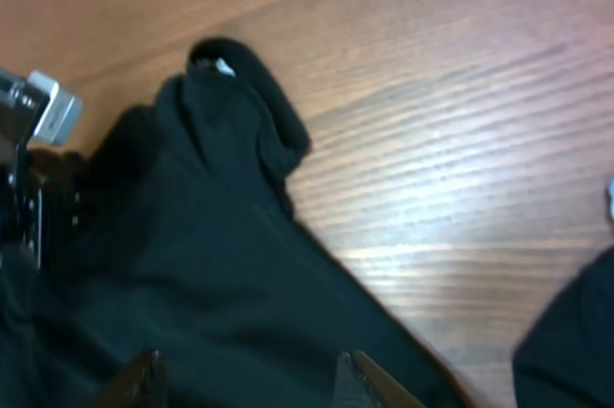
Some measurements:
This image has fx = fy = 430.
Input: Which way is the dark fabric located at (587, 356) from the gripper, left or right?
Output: right
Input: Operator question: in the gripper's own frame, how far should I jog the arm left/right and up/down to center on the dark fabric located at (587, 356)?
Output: 20.6 cm to the right / 11.7 cm down
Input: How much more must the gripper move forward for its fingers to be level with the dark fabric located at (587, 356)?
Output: 13.2 cm
